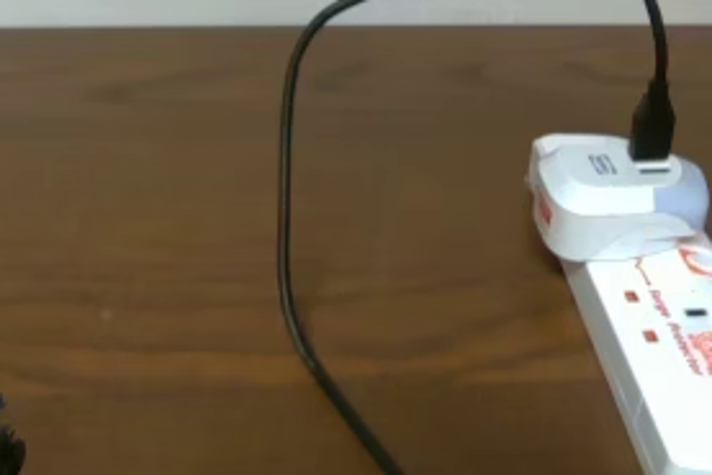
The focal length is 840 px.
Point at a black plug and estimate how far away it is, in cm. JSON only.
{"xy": [651, 116], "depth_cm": 34.5}
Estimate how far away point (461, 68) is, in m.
0.556
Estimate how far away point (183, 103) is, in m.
0.505
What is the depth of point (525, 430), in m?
0.300
